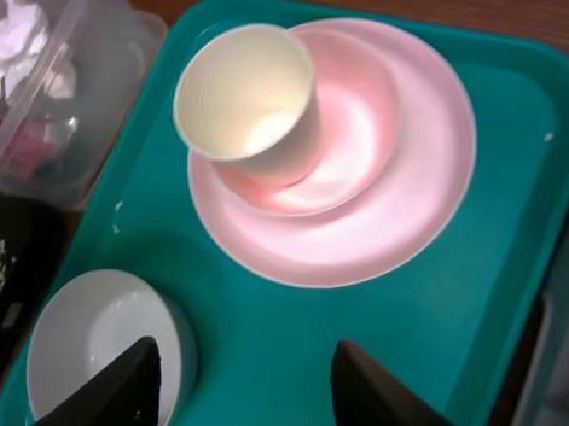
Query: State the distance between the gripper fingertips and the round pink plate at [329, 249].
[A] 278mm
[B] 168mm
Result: B
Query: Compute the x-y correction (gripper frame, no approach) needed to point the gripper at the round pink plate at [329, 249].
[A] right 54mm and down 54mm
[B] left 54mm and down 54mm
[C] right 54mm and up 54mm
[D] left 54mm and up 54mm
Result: A
